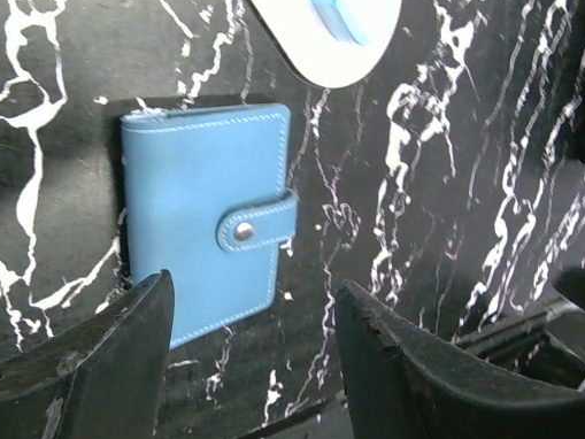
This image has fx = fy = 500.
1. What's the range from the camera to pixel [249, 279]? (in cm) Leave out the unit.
24.0
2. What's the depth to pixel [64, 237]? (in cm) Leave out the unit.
18.9
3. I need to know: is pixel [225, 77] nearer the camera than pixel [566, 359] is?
yes
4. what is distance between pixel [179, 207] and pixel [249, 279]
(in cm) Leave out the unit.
6.0
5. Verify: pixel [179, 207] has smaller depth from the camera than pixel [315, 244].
yes
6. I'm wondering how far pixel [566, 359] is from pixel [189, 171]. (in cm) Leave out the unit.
46.9
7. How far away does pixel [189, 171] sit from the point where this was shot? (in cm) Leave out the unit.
19.3
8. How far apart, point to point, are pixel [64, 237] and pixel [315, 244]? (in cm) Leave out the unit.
13.6
